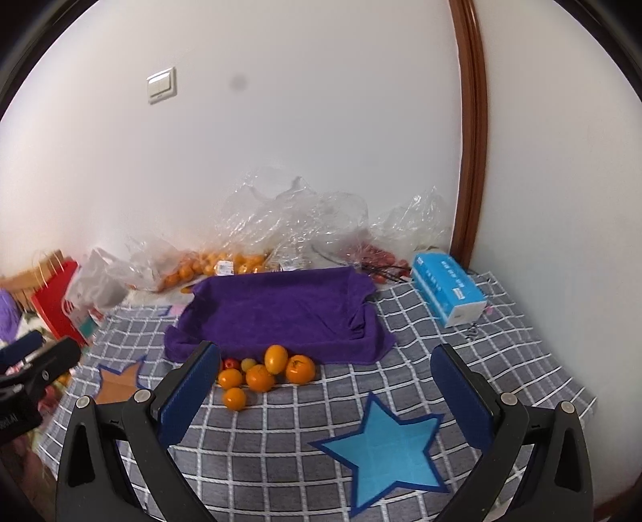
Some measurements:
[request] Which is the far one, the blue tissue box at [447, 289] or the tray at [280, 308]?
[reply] the tray
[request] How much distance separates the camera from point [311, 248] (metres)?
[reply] roughly 0.516m
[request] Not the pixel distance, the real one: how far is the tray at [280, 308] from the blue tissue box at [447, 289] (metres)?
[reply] roughly 0.309m
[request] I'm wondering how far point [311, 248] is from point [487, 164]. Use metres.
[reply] roughly 0.513m
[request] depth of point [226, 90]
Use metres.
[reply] roughly 0.429m
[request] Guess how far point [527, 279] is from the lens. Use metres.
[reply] roughly 0.423m
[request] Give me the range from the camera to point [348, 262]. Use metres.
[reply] roughly 0.532m
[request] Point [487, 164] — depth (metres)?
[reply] roughly 0.505m
